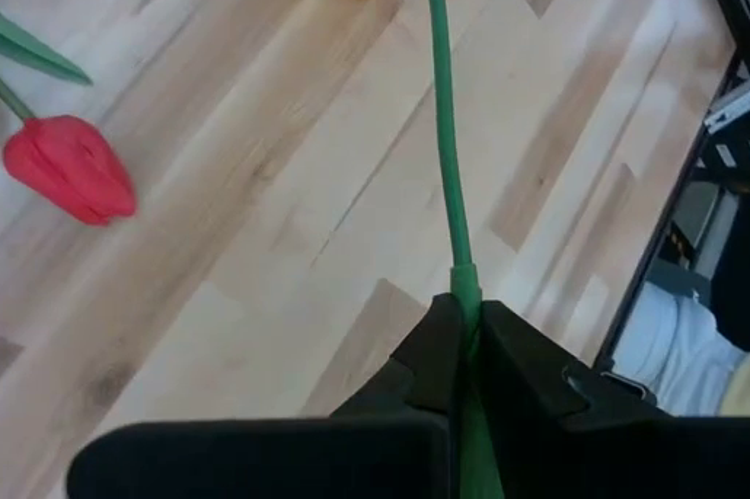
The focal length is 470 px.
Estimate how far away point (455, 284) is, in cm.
10.7
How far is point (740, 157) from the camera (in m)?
0.641
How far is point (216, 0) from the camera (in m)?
0.230
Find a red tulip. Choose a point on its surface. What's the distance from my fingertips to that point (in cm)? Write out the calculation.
Where the fingertips would meet: at (470, 323), depth ≈ 11.0 cm
Red tulip: at (61, 159), depth ≈ 18.1 cm
Forward = object depth - fingertip depth = 18.1 - 11.0 = 7.1 cm
Right of the fingertips ≈ -15.1 cm
Down from the fingertips ≈ -5.1 cm
Straight-line distance = sqrt(forward^2 + right^2 + down^2) = sqrt(7.1^2 + (-15.1)^2 + (-5.1)^2) = 17.4 cm
